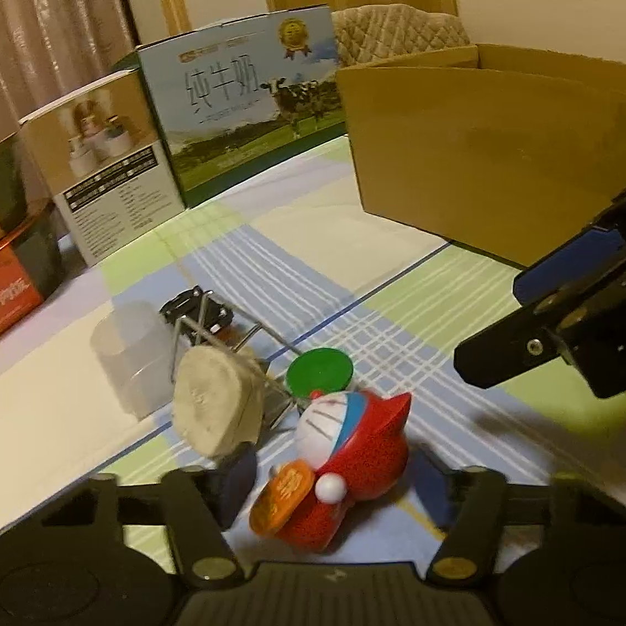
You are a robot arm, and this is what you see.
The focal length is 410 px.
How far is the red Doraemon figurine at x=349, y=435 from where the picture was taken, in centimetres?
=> roughly 14.1 centimetres
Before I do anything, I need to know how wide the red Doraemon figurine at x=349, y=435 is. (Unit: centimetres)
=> roughly 3.8 centimetres
